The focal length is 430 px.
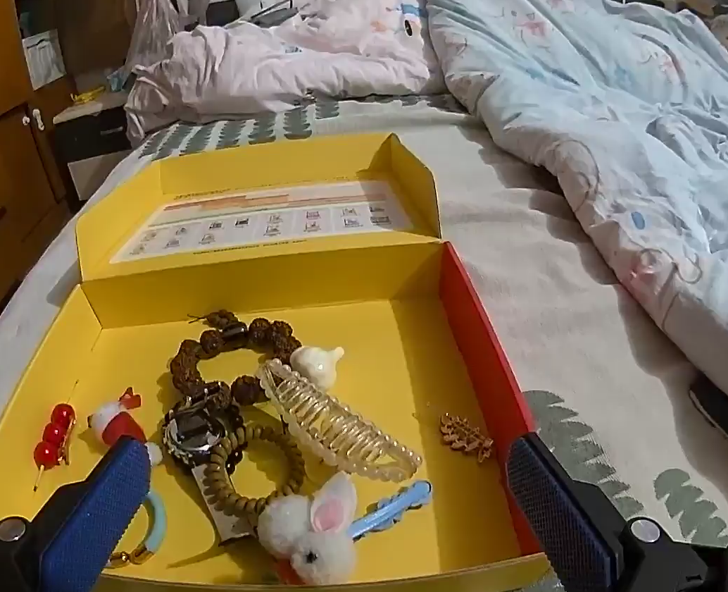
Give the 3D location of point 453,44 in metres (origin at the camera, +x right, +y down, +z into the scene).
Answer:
(0.205, -0.550, 0.834)

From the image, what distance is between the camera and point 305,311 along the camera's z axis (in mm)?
364

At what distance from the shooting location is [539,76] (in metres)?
0.818

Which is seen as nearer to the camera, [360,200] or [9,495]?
[9,495]

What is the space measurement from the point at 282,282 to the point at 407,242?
10.7 centimetres

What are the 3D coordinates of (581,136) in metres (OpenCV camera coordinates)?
(0.270, -0.196, 0.465)

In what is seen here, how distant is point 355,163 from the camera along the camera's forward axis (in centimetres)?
55.9

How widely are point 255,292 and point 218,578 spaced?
230 millimetres

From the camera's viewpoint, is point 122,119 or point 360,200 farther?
point 122,119

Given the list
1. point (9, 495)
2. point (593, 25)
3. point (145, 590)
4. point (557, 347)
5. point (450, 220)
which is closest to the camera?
point (145, 590)

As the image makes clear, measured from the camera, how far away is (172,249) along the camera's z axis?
14.62 inches

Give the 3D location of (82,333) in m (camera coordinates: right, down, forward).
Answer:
(-0.247, 0.030, 0.326)

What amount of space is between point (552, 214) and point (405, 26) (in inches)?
28.46

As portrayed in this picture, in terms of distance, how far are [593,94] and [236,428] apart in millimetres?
999

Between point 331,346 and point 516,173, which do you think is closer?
point 331,346

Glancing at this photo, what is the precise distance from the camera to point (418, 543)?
202 millimetres

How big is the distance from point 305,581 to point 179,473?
4.71 inches

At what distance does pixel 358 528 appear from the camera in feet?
0.648

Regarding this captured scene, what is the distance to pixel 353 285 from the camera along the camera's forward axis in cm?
36.3

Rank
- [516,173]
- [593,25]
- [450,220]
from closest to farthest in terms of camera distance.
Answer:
[450,220], [516,173], [593,25]

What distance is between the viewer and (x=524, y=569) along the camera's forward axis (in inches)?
6.11

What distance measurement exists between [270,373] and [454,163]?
18.31 inches

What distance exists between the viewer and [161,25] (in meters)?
1.022
